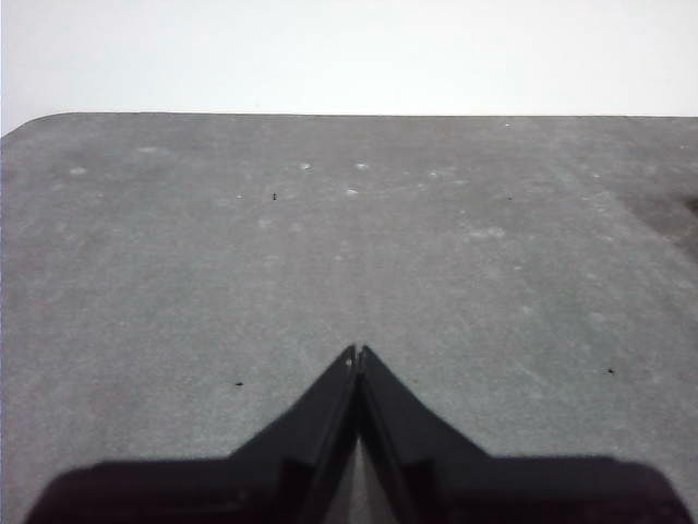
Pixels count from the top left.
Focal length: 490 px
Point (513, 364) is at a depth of 11.8 inches.
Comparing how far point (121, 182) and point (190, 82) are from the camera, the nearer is point (121, 182).
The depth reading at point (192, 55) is 26.5 inches.
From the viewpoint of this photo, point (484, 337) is 12.5 inches away.
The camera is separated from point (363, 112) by 28.9 inches.
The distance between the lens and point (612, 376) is 11.6 inches.
